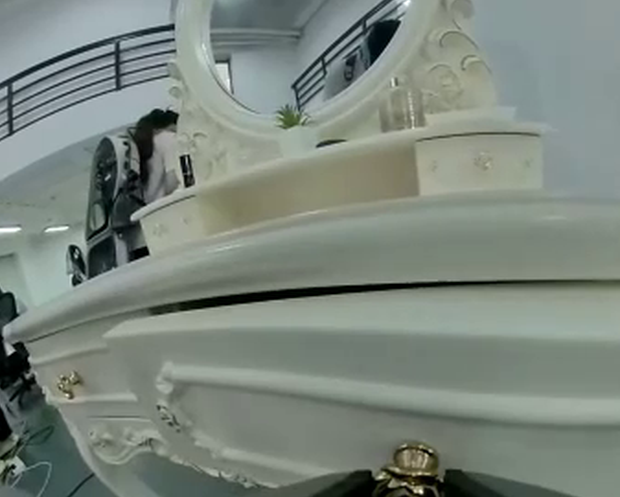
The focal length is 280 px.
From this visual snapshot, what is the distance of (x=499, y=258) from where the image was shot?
3.52 inches

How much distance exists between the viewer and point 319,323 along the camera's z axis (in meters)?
0.10

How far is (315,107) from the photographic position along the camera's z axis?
0.53 meters

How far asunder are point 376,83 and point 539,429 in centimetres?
53.9

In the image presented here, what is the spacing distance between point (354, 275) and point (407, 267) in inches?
0.91

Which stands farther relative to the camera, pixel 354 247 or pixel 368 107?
pixel 368 107

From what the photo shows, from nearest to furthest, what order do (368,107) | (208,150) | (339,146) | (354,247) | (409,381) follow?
(409,381), (354,247), (339,146), (368,107), (208,150)

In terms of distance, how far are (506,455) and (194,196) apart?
578mm

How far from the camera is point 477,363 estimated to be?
0.07 meters

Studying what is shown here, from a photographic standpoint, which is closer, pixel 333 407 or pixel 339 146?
pixel 333 407

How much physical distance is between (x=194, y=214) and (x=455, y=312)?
54.6 centimetres

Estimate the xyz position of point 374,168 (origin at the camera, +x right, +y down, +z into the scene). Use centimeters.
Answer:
(9.1, -12.3, 42.7)

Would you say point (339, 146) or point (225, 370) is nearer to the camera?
point (225, 370)

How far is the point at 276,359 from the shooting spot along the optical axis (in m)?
0.11

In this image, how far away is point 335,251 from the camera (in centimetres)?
11.4

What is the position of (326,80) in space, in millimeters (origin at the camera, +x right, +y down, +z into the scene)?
(15, -330, 550)

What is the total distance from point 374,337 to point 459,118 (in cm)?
34.9

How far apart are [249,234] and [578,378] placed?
0.482 ft

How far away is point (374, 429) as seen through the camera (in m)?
0.09

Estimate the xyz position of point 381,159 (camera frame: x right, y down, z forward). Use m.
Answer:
(0.097, -0.133, 0.408)

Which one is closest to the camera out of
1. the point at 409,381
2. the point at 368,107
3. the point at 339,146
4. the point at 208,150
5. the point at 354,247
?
the point at 409,381

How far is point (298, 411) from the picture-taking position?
0.11 metres

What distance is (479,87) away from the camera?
15.79 inches
